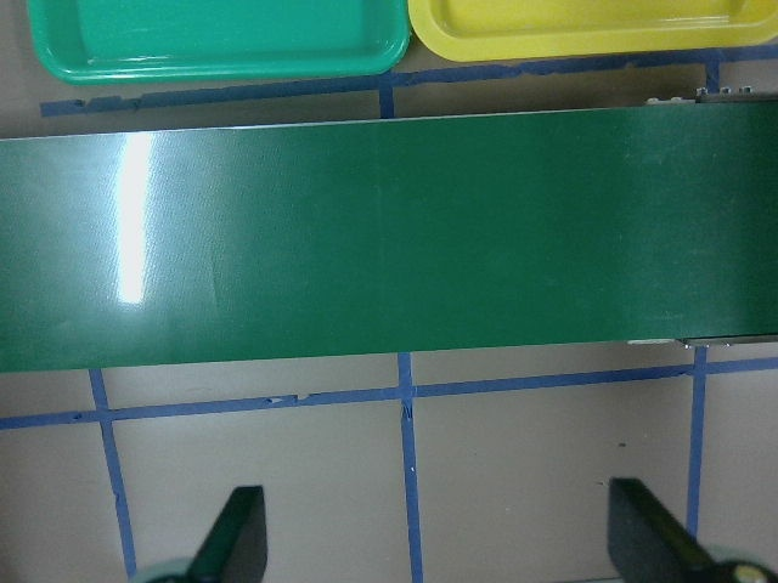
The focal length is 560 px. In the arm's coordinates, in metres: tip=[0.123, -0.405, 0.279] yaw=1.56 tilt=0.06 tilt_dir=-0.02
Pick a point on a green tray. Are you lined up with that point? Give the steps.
Green tray: at (90, 41)
Spot straight below the gripper: (411, 332)
Error right in the picture ≈ -0.221 m
Error up in the picture ≈ 0.199 m
Picture right, in the arm's axes = (cos(yaw), sin(yaw)) = (cos(1.56), sin(1.56)) = (0.011, 1.000)
Picture up, in the arm's axes = (-sin(yaw), cos(yaw)) = (-1.000, 0.011)
Move = error right · picture right + error up · picture up = -0.221 · (0.011, 1.000) + 0.199 · (-1.000, 0.011) = (-0.201, -0.219) m
Goal = tip + move = (0.123, -0.405) + (-0.201, -0.219) = (-0.078, -0.624) m
Length of the move = √((-0.201)² + (-0.219)²) = 0.297 m
Lined up (within 0.02 m)? 0.297 ≥ 0.02, so no
